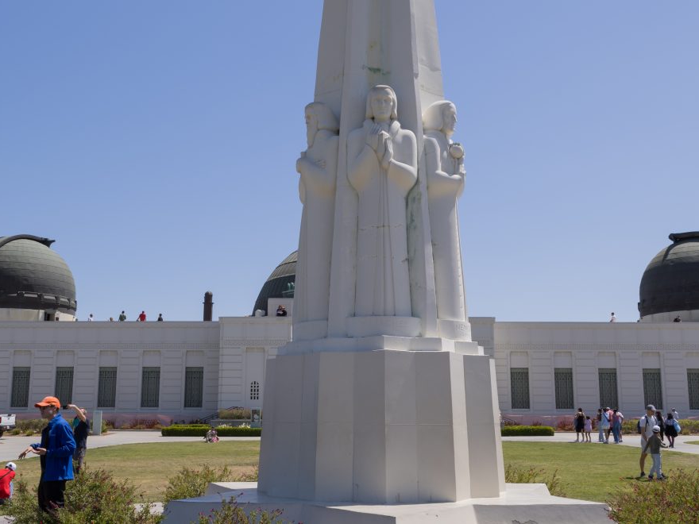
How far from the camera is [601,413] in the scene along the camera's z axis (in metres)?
33.3

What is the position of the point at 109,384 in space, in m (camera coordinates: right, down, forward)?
(-15.25, 7.79, 46.23)

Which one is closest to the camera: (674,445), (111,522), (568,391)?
(111,522)

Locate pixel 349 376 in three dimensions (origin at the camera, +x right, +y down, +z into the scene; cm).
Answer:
(0, 136, 869)

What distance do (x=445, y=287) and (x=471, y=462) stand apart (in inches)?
88.0

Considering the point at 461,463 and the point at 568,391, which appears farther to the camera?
the point at 568,391

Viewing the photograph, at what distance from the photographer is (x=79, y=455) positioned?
13351 millimetres

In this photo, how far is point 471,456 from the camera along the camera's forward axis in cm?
890

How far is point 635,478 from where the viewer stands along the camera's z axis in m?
17.5

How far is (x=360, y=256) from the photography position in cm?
936

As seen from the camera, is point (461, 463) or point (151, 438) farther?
point (151, 438)

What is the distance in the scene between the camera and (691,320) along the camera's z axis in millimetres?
50043

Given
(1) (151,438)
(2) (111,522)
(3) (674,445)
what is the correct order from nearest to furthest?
(2) (111,522), (3) (674,445), (1) (151,438)

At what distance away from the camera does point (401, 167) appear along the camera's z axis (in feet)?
30.5

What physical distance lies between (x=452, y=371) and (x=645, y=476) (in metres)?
11.4

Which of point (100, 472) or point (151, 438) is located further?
point (151, 438)

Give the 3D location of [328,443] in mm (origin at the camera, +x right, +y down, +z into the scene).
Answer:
(-249, 2147, 8647)

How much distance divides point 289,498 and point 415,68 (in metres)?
5.81

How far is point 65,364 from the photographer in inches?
1826

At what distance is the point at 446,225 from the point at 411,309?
4.31ft

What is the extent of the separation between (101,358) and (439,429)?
1650 inches

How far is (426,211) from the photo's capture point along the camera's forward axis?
9565 mm

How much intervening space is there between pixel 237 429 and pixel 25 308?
71.3 ft
